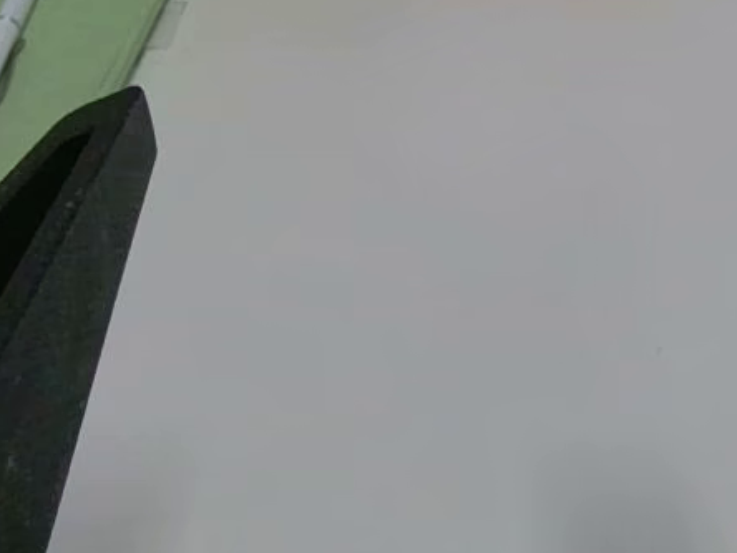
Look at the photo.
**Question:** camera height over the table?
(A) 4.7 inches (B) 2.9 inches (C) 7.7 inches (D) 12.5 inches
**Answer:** (C) 7.7 inches

